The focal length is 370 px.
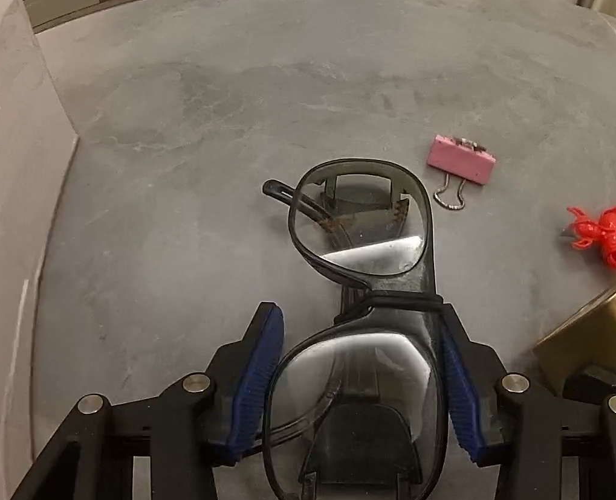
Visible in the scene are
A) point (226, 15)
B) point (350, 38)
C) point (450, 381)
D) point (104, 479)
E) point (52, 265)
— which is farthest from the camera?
point (226, 15)

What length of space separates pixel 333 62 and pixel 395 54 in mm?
47

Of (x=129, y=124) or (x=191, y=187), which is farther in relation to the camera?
(x=129, y=124)

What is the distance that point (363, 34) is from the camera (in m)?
0.246

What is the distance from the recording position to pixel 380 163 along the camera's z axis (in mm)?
143

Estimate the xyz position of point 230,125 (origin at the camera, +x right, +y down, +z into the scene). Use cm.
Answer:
(-4.4, -6.7, 19.4)

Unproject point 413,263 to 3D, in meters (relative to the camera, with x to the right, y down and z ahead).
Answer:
(0.033, 0.005, 0.115)

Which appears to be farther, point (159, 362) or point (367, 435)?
point (159, 362)

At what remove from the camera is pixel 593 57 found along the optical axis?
0.837 feet

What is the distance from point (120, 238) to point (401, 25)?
0.261m

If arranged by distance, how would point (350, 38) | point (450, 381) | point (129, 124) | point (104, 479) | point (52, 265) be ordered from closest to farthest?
point (104, 479) < point (450, 381) < point (52, 265) < point (129, 124) < point (350, 38)

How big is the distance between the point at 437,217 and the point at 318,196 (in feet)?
0.195

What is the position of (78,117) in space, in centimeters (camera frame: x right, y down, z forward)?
(-16.0, -8.4, 20.7)

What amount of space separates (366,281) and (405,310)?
15 mm

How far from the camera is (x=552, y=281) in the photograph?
0.142m

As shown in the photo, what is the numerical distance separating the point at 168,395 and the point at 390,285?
7.0 centimetres

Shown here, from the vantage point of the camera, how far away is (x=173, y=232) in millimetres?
160

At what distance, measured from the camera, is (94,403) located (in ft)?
0.238

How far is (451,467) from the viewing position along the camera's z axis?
0.108m

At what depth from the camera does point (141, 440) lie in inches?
2.77

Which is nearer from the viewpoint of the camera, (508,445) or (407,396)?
(508,445)

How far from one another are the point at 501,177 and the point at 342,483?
16.1 cm

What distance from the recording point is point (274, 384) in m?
0.104
